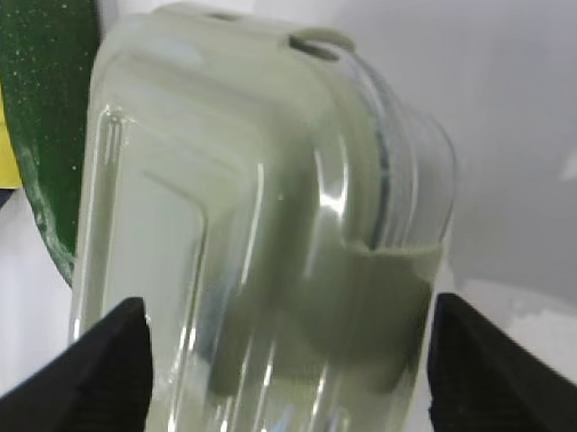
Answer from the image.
So how far away from us is the lunch box near (242, 248) in this picture in meters? Leave out the unit.
0.106
Need depth of pixel (210, 255) from the camera. In meters, please. Leave out the unit.
0.115
How far into the scene is pixel (96, 373), counting from the camera in meters? Leave out the unit.
0.089
pixel (539, 58) vs pixel (105, 182), which is further away
pixel (105, 182)
Pixel (250, 380) is less than 0.06 metres from camera, true?
no
